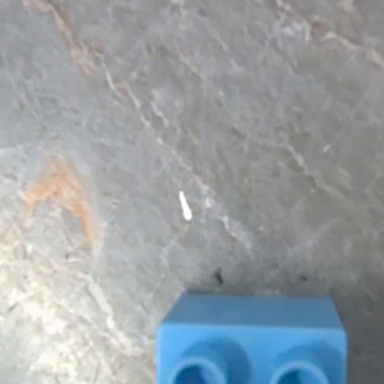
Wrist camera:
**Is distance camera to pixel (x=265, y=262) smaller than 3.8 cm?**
no

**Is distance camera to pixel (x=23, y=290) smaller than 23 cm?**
yes

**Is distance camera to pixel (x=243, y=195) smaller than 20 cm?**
yes

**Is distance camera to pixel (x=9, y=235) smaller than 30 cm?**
yes

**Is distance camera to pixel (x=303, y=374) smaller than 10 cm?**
yes

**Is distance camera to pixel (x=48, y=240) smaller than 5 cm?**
no

